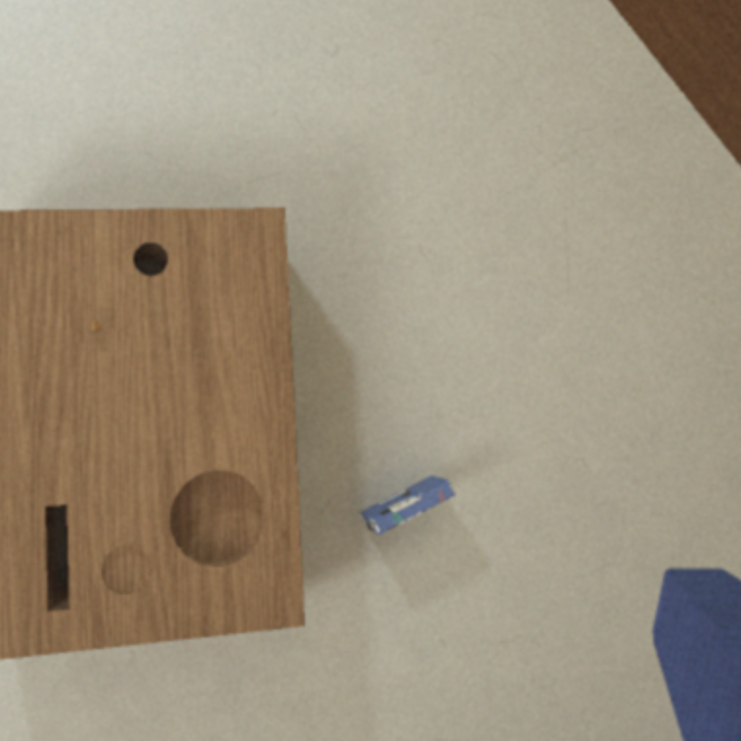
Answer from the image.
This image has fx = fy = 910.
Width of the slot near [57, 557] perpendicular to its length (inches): 0.4
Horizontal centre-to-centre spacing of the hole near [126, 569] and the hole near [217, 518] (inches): 2.0
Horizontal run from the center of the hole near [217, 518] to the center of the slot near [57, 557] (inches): 3.1
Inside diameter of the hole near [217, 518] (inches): 1.9
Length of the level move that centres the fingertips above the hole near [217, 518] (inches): 1.8
